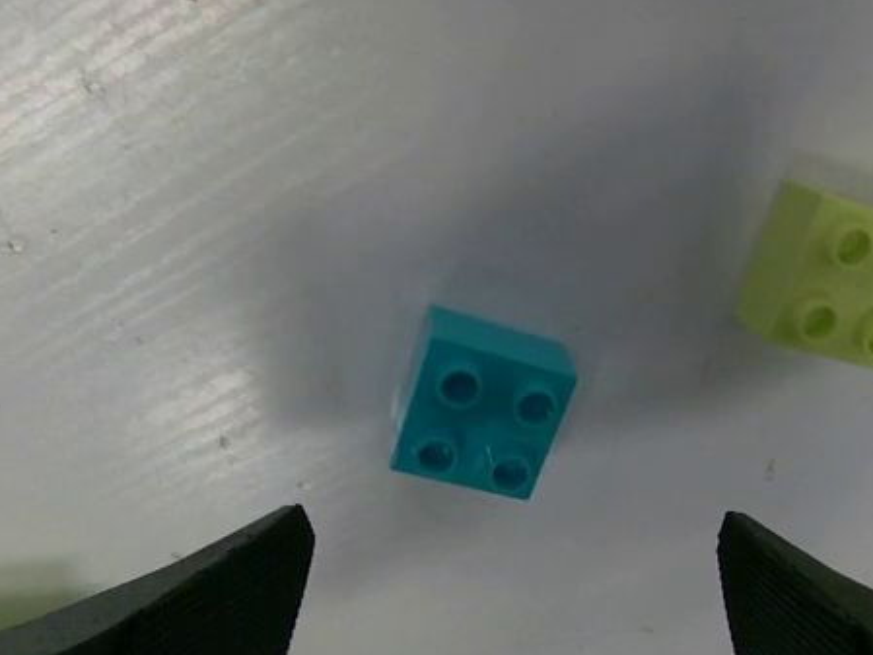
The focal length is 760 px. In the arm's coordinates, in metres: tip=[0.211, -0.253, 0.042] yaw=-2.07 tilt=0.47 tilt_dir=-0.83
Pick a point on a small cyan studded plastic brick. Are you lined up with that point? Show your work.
Small cyan studded plastic brick: pixel (485, 405)
Where the gripper would land: (503, 485)
Gap right in the picture ≈ -0.003 m
Gap up in the picture ≈ 0.019 m
Picture right, in the arm's axes = (cos(yaw), sin(yaw)) = (cos(-2.07), sin(-2.07)) = (-0.479, -0.878)
Picture up, in the arm's axes = (-sin(yaw), cos(yaw)) = (0.878, -0.479)
Move = gap right × picture right + gap up × picture up = -0.003 × (-0.479, -0.878) + 0.019 × (0.878, -0.479) = (0.018, -0.006) m
Goal = tip + move = (0.211, -0.253) + (0.018, -0.006) = (0.229, -0.259) m
Distance to move = √(0.018² + (-0.006)²) = 0.019 m
Lined up (within 0.02 m)? 0.019 < 0.02, so yes
